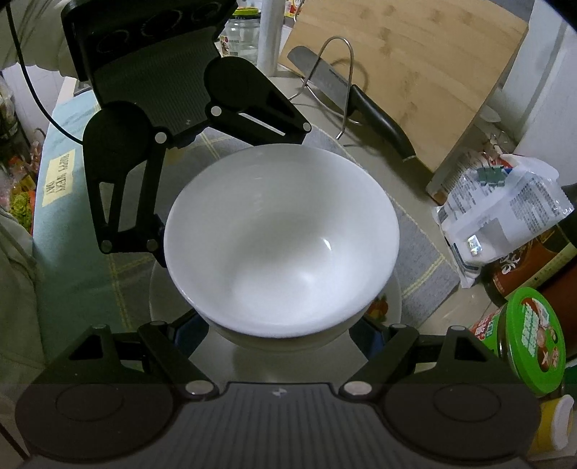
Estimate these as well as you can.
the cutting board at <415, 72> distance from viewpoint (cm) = 25
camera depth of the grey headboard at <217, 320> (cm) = no grey headboard in view
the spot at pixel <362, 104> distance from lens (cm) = 30
